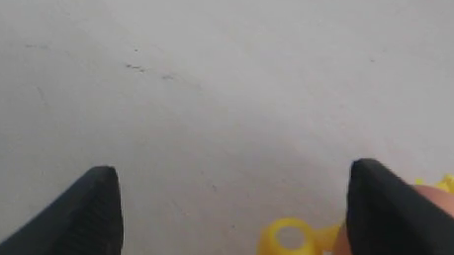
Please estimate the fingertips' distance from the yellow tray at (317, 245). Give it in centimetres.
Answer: 5.9 cm
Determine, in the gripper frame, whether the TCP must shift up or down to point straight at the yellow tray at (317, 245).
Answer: down
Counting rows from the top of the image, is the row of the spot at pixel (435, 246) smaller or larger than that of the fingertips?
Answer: larger
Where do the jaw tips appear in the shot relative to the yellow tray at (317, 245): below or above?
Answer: above
